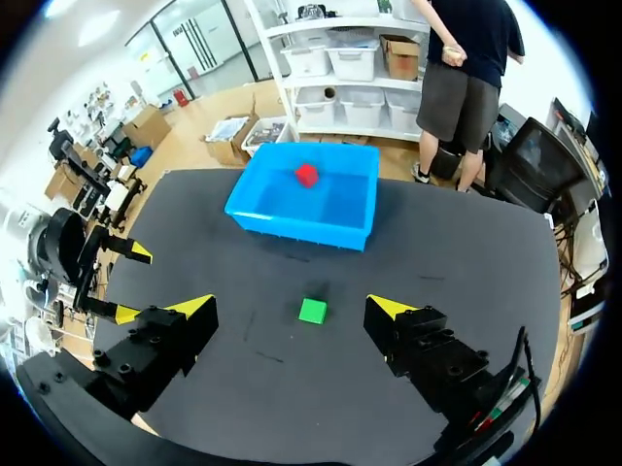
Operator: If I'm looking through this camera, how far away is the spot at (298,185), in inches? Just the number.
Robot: 15.5
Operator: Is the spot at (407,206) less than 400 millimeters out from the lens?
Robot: yes
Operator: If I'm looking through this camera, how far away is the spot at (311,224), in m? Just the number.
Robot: 0.265
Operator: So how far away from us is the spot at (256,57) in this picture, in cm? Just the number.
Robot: 228.6
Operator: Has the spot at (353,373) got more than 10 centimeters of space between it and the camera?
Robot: yes
